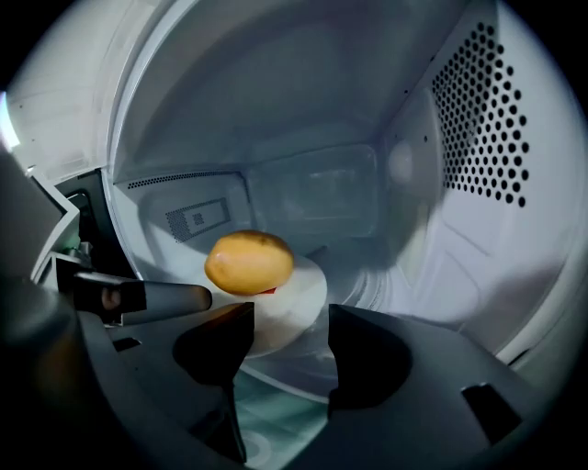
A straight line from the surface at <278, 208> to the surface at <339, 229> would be 127 mm long.
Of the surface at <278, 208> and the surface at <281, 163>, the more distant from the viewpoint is the surface at <278, 208>.
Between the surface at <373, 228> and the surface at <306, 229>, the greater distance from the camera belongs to the surface at <306, 229>.
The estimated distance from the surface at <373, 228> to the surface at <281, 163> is 201 mm.
